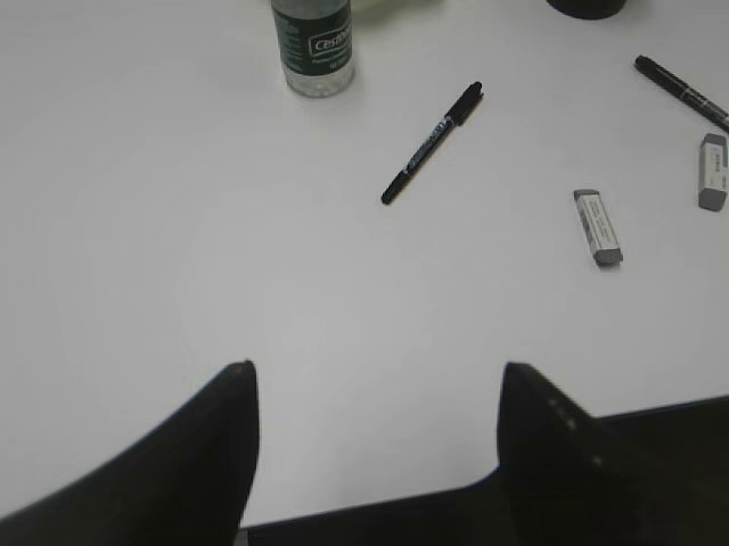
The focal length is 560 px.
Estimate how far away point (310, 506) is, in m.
0.313
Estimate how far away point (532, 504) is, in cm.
9.9
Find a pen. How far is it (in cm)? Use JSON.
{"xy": [469, 99], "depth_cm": 45.7}
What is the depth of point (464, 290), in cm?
38.1
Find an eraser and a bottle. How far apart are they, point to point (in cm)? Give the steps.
Eraser: at (606, 250), depth ≈ 38.6 cm
Bottle: at (314, 27), depth ≈ 40.9 cm
Gap in the image plane ≈ 25.9 cm
Depth gap = 40.9 − 38.6 = 2.3 cm
Total distance = √(gap in the image plane² + depth gap²) = √(25.9² + 2.3²) = 26.0 cm
